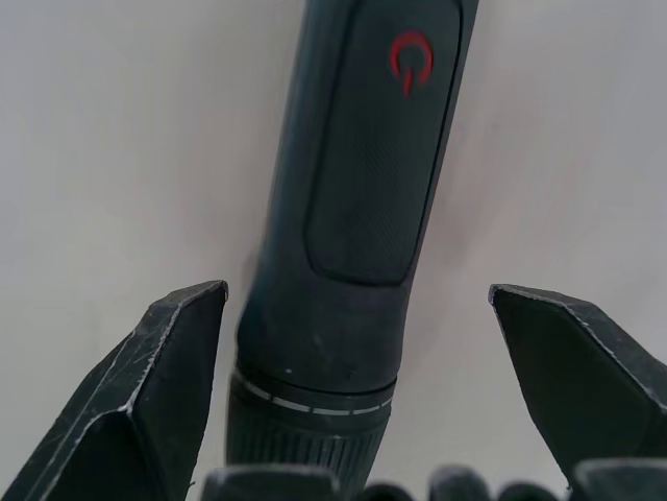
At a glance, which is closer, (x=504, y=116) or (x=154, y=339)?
(x=154, y=339)

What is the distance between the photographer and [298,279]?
0.08 m

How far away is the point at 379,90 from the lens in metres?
0.07

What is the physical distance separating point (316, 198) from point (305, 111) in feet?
0.06

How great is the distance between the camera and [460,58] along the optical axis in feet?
0.26

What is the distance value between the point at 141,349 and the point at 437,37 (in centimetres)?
7.4

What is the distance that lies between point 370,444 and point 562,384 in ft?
0.14

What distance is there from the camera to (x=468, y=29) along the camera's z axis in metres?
0.08

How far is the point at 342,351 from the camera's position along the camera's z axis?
0.278ft

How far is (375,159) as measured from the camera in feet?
0.25

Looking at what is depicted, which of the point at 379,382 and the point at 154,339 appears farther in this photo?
the point at 379,382

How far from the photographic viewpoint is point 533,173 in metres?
0.10

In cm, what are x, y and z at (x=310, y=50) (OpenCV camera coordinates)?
(-0.5, -3.7, 7.6)

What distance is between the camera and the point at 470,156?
0.10m

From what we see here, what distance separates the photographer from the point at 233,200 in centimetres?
10.4

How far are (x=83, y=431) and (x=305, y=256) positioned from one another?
0.151 ft

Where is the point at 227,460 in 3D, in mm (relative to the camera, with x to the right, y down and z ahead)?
(-26, 51, 97)

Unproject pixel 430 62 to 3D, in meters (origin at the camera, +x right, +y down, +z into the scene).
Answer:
(0.017, -0.034, 0.074)

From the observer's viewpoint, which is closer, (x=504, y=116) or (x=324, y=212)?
(x=324, y=212)

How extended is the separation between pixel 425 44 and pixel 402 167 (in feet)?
0.07
